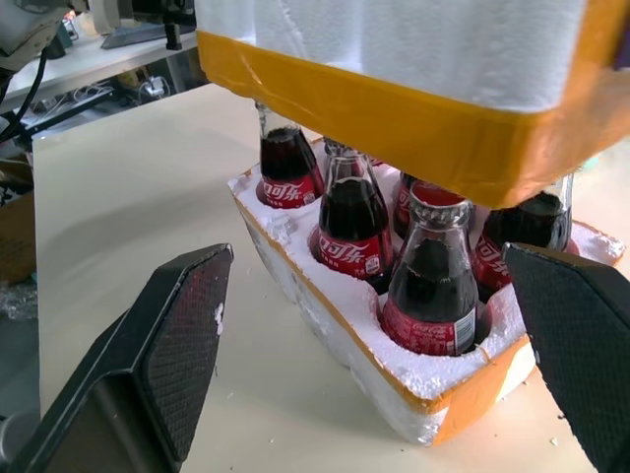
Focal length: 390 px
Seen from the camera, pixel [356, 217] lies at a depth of twenty-four centimetres.
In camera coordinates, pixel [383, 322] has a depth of twenty-three centimetres.
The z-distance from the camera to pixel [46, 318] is thirty-eight centimetres.
